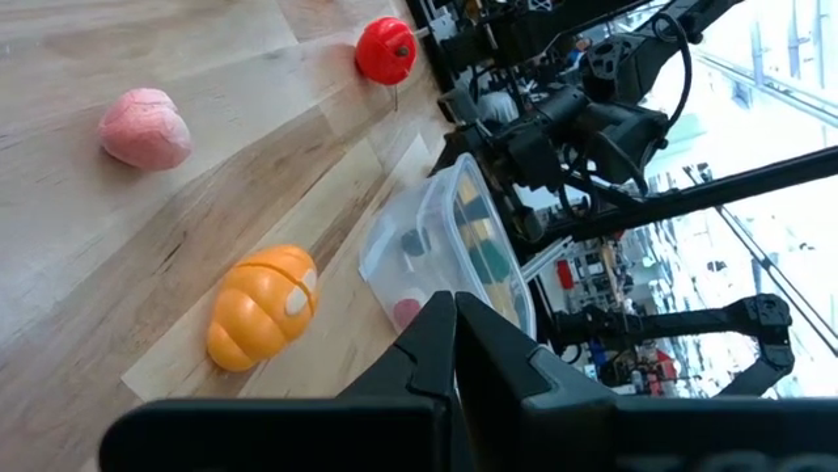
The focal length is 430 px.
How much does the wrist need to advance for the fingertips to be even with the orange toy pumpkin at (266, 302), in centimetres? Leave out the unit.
7.0
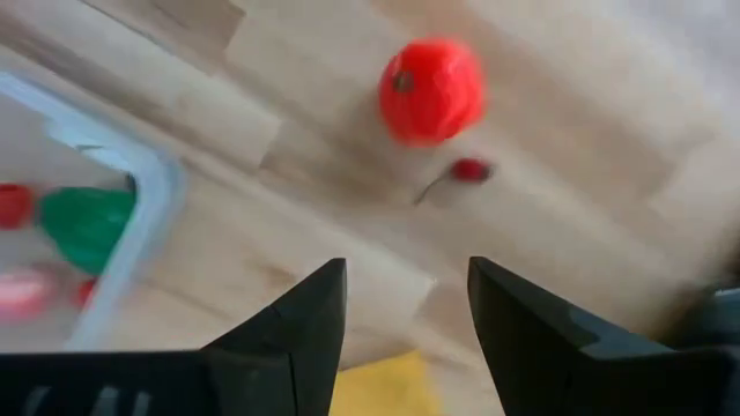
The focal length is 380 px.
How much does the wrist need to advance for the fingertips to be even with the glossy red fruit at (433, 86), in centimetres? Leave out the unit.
10.7
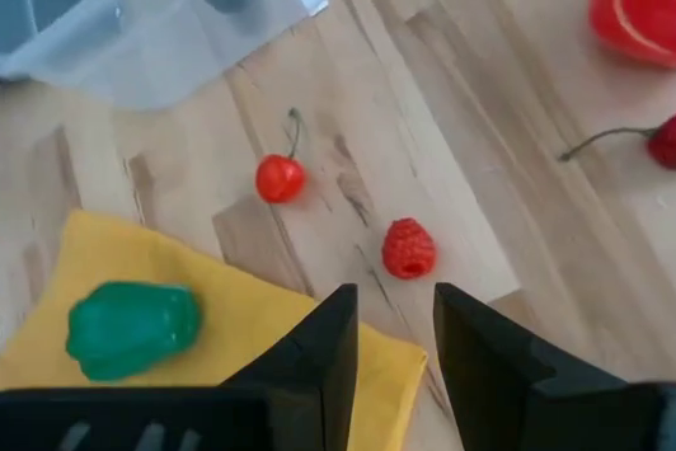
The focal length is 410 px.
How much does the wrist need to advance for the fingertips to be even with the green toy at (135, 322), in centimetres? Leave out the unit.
6.2
